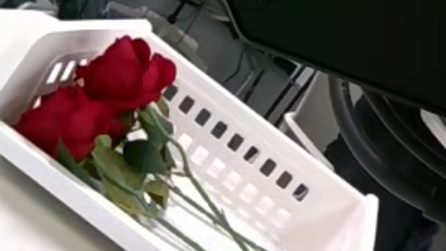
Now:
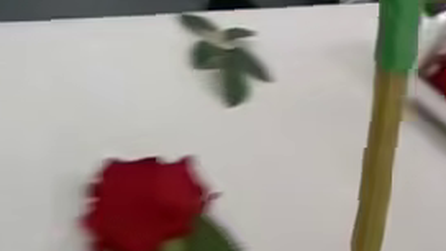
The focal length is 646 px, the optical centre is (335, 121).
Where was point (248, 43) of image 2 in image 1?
out of view
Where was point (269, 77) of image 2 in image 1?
out of view
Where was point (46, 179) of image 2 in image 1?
out of view
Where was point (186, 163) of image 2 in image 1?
out of view
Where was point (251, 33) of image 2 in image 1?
out of view
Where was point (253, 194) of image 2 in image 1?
out of view
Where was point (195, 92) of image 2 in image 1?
out of view
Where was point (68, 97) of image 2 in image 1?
out of view
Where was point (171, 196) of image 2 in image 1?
out of view
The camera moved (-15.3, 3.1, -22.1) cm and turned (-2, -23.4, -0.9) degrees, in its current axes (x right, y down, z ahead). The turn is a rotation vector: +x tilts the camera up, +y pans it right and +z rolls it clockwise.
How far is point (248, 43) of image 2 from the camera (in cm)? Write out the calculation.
Match in image 1: out of view, so can't triangulate
Depth: about 75.7 cm
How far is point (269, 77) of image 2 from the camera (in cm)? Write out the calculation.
Match in image 1: out of view, so can't triangulate
Depth: about 71.3 cm
